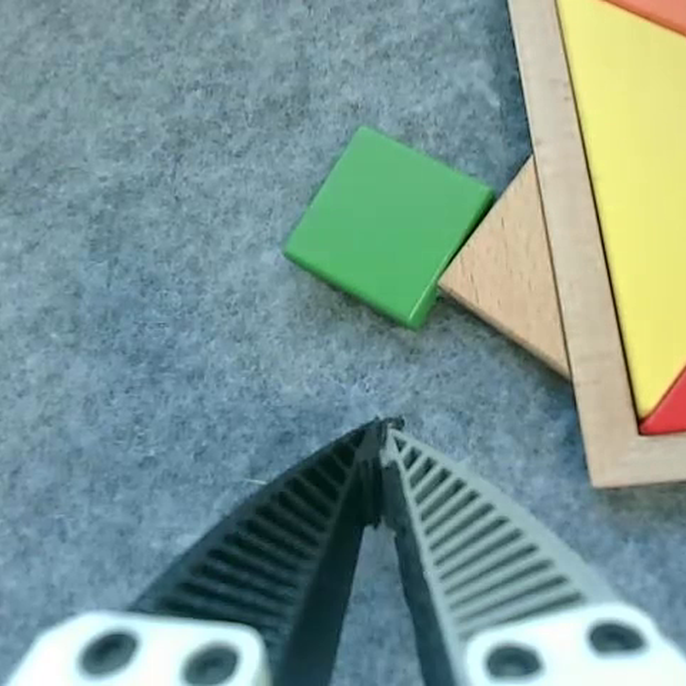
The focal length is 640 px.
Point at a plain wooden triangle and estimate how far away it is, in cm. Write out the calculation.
Pixel: (512, 272)
Edge pixels: (439, 286), (550, 267)
Apparent span = √((550 - 439)² + (286 - 267)²) = 113 px
Actual span ≈ 2.4 cm
Distance from the camera = focal length · actual span / apparent span = 640 · 2.4 / 113 = 13.6 cm
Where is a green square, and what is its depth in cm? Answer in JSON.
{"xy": [388, 226], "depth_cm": 14.5}
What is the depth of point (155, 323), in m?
0.17
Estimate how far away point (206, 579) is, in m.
0.09
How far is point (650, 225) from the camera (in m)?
0.13
